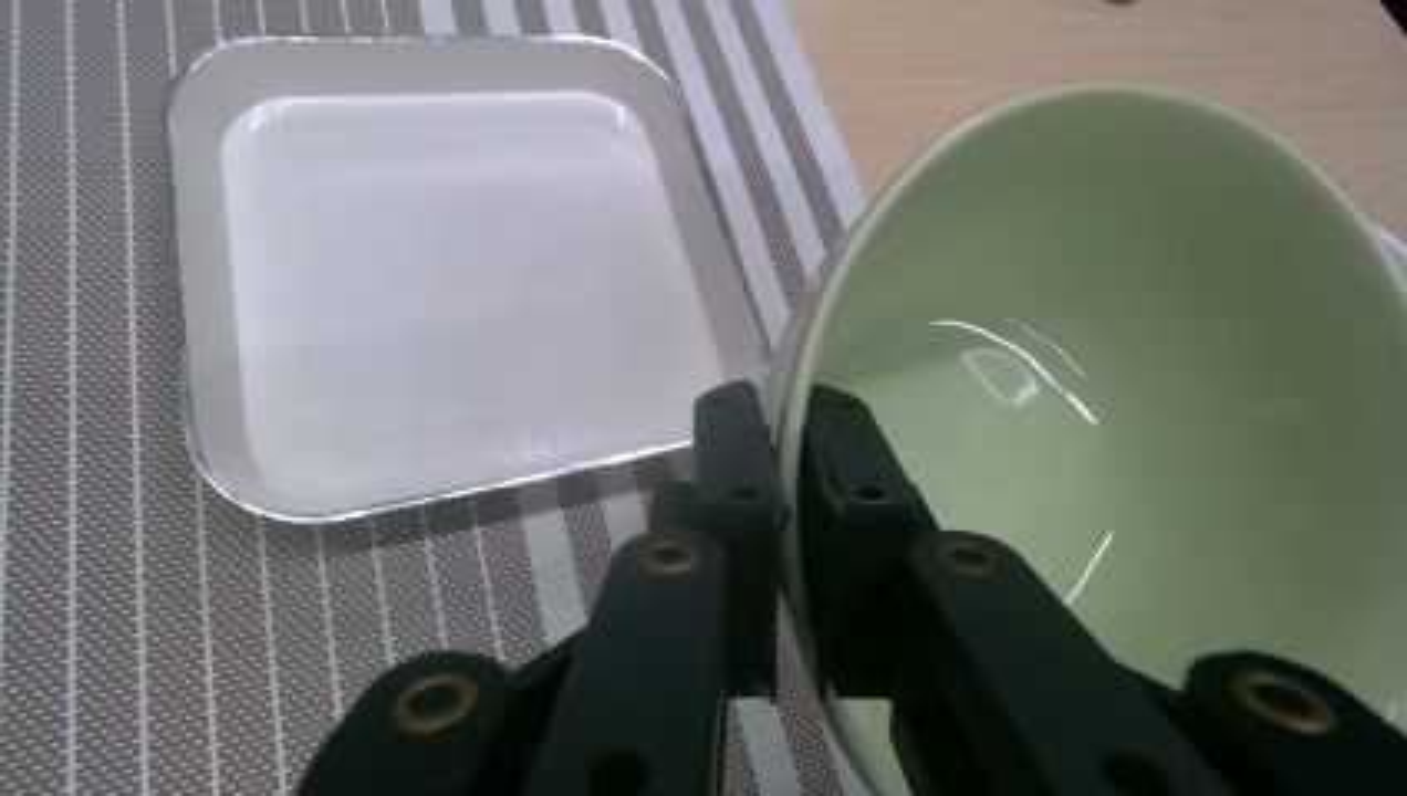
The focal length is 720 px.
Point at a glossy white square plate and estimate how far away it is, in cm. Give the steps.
Pixel: (466, 313)
Opposite edges: (181, 286), (731, 253)
Size in pixels = sqrt((731 - 181)^2 + (286 - 253)^2) = 551 px
Actual size ≈ 15.6 cm
Depth = focal length * actual size / size in pixels = 720 * 15.6 / 551 = 20.4 cm
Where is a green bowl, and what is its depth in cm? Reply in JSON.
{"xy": [1100, 306], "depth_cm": 17.4}
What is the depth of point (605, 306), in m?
0.229
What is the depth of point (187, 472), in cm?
18.1
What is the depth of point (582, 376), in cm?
21.8
